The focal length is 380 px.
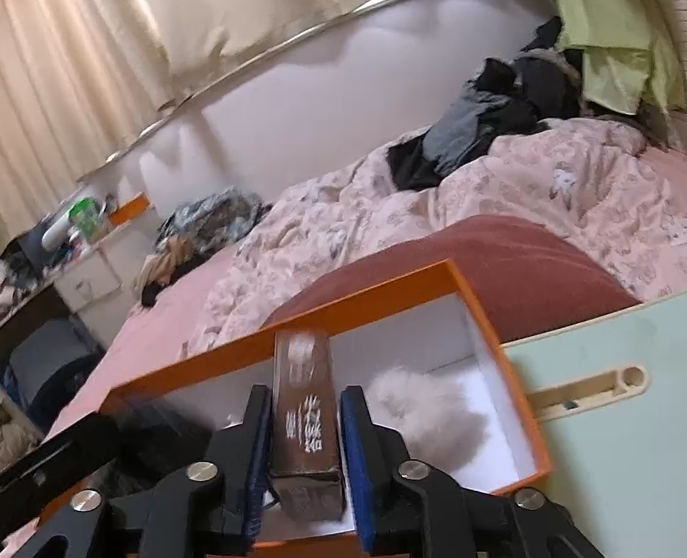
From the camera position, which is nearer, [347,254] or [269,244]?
[347,254]

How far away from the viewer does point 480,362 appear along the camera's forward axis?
191 millimetres

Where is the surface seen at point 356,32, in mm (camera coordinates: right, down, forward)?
(68, -848, 1123)

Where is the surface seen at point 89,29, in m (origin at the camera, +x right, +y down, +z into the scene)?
(-0.982, -1.048, 1.051)

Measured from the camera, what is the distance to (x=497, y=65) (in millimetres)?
897

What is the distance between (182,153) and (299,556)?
1584 mm

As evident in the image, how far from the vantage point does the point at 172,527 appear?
0.162 ft

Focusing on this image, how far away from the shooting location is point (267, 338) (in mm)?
210

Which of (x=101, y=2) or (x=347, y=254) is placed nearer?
(x=347, y=254)

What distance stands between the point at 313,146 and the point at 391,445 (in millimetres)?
1382

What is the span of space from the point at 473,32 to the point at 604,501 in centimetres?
138.3

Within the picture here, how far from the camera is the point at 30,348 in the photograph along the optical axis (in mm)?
1384

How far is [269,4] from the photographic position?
1060 mm

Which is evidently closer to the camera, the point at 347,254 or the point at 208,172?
the point at 347,254

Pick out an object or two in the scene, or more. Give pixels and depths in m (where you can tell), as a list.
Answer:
- lap table (679, 444)
- white fluffy ball (424, 413): 0.161 m
- red cushion (493, 257): 0.275 m
- orange box (511, 376): 0.109 m

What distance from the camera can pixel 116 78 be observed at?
3.874 ft

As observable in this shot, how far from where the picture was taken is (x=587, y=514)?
0.11 m

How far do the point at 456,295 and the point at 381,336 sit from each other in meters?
0.05
